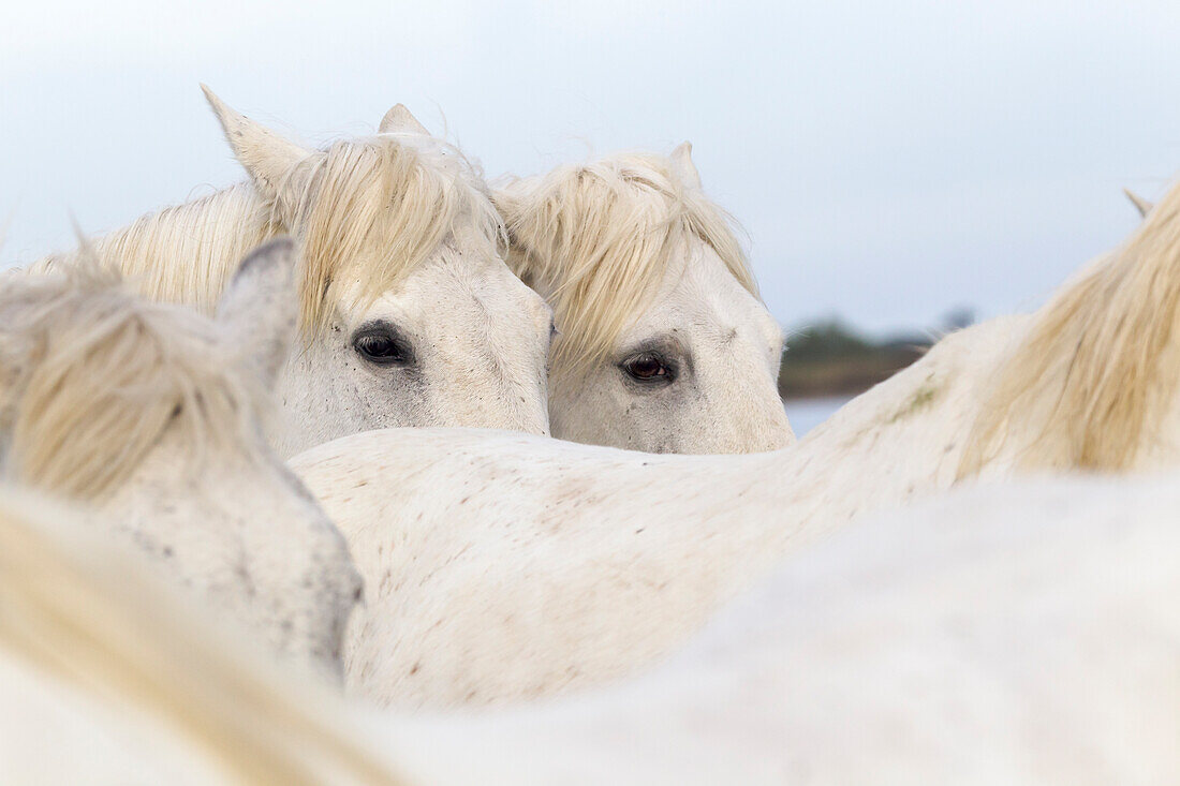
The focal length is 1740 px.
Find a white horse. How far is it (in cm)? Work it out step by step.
Location: (365, 280)
Edges: (166, 209), (545, 383)
Apparent span = sqrt((545 - 166)**2 + (383 - 209)**2) = 417 px
Actual span ~ 50.0 cm
Depth = focal length * actual span / apparent span = 1740 * 50.0 / 417 = 208.6 cm
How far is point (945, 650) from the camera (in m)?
1.079
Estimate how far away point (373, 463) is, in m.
1.838
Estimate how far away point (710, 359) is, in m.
2.200
